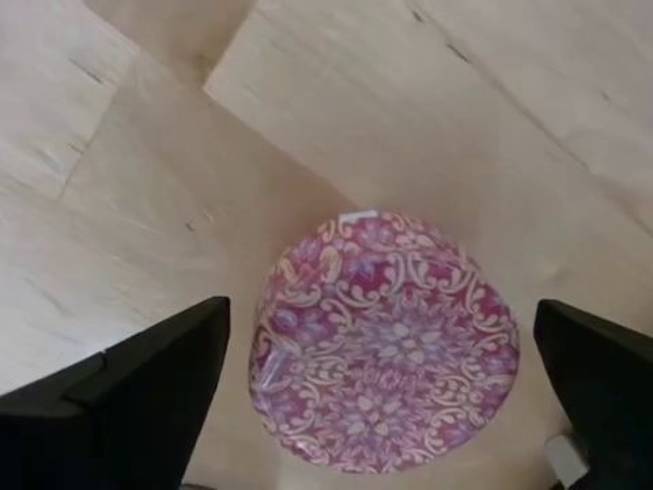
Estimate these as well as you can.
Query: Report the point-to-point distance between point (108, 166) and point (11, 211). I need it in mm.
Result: 30 mm.
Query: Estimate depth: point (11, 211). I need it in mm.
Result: 120 mm.
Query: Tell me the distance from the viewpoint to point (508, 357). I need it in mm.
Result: 99 mm.
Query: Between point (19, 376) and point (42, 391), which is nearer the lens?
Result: Point (42, 391).
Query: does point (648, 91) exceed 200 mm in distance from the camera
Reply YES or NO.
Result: NO.
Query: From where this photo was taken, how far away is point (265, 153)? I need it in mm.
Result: 116 mm.
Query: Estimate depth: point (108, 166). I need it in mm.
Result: 116 mm.
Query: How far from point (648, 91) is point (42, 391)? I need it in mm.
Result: 149 mm.
